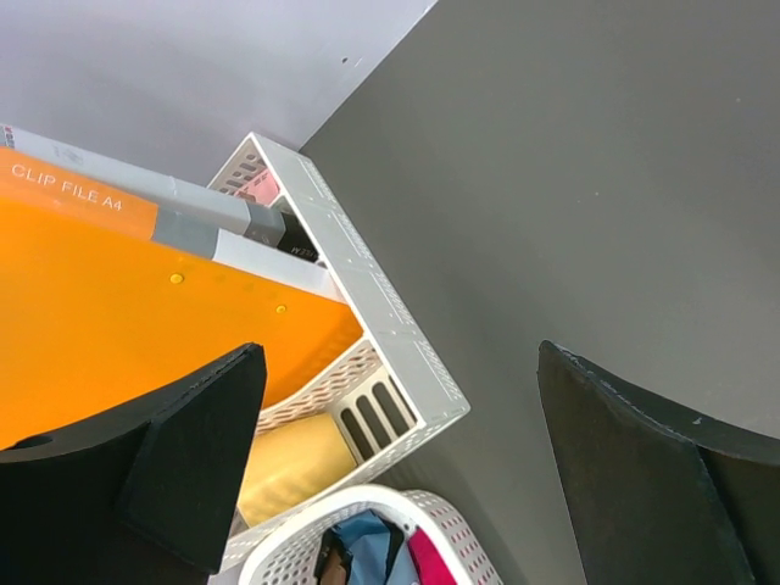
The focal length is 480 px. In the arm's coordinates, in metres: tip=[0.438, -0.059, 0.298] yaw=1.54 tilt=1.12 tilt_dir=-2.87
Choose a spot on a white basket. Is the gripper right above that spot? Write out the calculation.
White basket: pixel (283, 560)
Going straight down, the gripper lands at: (579, 364)
Error right in the image: about -0.264 m
Error up in the image: about -0.181 m
Image right, in the arm's axes = (cos(yaw), sin(yaw)) = (cos(1.54), sin(1.54)) = (0.031, 1.000)
Image up, in the arm's axes = (-sin(yaw), cos(yaw)) = (-1.000, 0.031)
Move = error right * image right + error up * image up = -0.264 * (0.031, 1.000) + (-0.181) * (-1.000, 0.031) = (0.173, -0.270) m
Goal = tip + move = (0.438, -0.059) + (0.173, -0.270) = (0.611, -0.329) m
Distance to move = sqrt(0.173^2 + (-0.270)^2) = 0.321 m
Lined up (within 0.02 m)? 0.321 >= 0.02, so no
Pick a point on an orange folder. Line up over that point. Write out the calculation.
Orange folder: pixel (112, 316)
Going straight down, the gripper lands at: (579, 364)
Error right in the image: about -0.241 m
Error up in the image: about 0.030 m
Image right, in the arm's axes = (cos(yaw), sin(yaw)) = (cos(1.54), sin(1.54)) = (0.031, 1.000)
Image up, in the arm's axes = (-sin(yaw), cos(yaw)) = (-1.000, 0.031)
Move = error right * image right + error up * image up = -0.241 * (0.031, 1.000) + 0.030 * (-1.000, 0.031) = (-0.037, -0.240) m
Goal = tip + move = (0.438, -0.059) + (-0.037, -0.240) = (0.401, -0.299) m
Distance to move = sqrt((-0.037)^2 + (-0.240)^2) = 0.243 m
Already lined up (within 0.02 m)? 0.243 >= 0.02, so no
